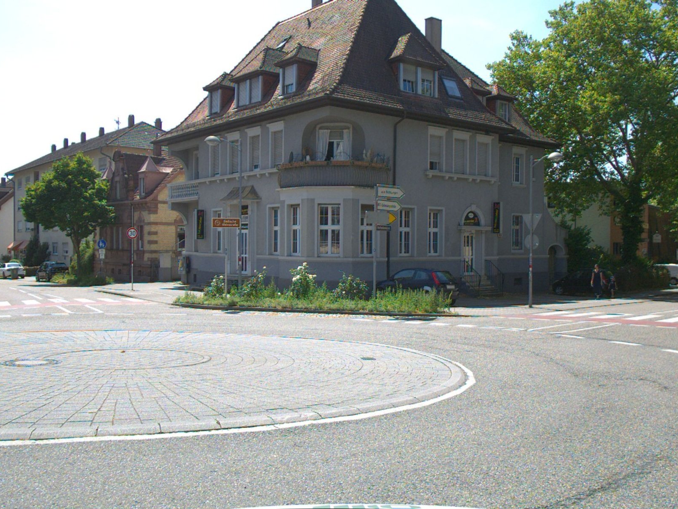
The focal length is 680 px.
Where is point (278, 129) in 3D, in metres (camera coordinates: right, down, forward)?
(-2.88, -5.65, 32.51)

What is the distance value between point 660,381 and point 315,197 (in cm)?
2138

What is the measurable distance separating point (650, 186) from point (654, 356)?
111 feet

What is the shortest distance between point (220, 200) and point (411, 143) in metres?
11.1

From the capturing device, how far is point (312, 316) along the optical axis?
2052 centimetres

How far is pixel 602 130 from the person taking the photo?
47358 mm

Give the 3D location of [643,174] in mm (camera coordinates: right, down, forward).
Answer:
(19868, -4930, 44822)

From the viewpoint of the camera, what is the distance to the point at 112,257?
52684 mm

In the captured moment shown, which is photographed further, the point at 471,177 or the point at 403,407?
the point at 471,177

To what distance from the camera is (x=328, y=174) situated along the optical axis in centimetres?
2949

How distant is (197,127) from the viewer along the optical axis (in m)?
38.6

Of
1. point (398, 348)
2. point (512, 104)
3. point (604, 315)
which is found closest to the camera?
point (398, 348)

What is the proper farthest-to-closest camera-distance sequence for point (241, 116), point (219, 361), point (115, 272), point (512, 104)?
point (115, 272) → point (512, 104) → point (241, 116) → point (219, 361)

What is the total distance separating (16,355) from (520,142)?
34.6 m

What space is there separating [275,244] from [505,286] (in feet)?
47.0

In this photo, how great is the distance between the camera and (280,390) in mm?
7541

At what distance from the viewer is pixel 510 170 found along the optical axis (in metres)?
40.1

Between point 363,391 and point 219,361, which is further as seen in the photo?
point 219,361

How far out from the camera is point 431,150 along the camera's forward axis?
111 feet

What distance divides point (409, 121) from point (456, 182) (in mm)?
4217

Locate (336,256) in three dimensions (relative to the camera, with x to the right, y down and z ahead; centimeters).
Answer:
(-10, 10, 2972)

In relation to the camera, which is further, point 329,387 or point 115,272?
point 115,272

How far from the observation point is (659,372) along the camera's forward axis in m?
10.1
